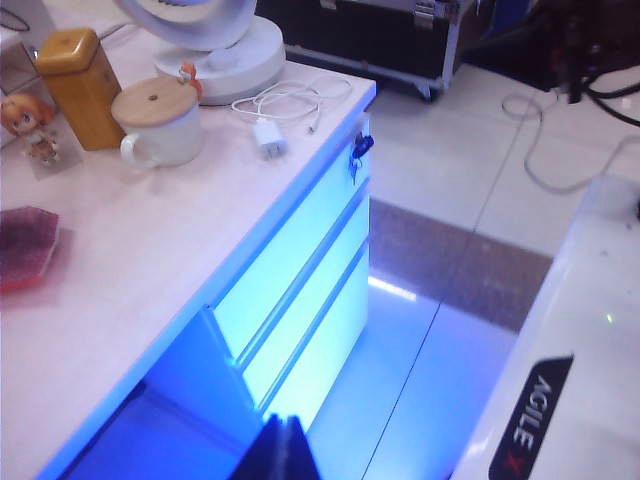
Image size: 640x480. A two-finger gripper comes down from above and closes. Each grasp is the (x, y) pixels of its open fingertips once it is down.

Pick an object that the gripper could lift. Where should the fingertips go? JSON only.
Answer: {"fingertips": [[248, 147], [285, 134]]}

